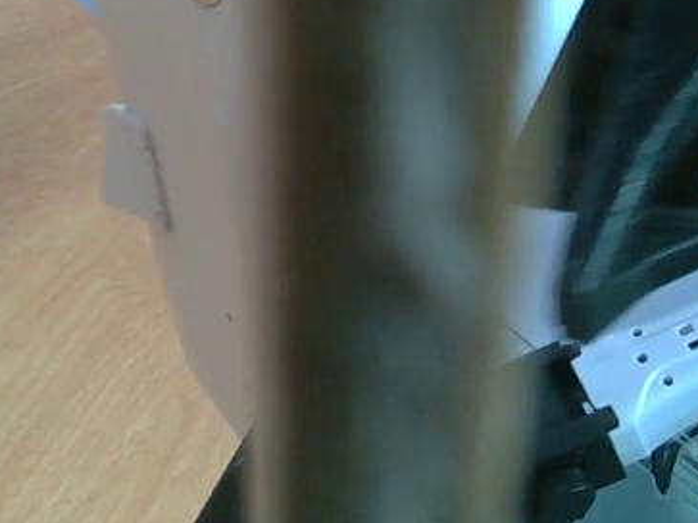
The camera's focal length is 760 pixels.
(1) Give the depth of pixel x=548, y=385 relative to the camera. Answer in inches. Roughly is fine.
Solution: about 18 in
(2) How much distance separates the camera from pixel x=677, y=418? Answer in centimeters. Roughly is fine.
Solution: about 43 cm
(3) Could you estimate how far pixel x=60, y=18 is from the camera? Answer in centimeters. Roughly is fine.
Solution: about 65 cm
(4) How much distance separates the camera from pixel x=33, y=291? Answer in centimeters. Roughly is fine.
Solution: about 44 cm
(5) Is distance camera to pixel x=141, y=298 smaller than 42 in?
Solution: yes
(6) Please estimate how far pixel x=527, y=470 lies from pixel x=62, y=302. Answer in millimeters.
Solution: about 288 mm
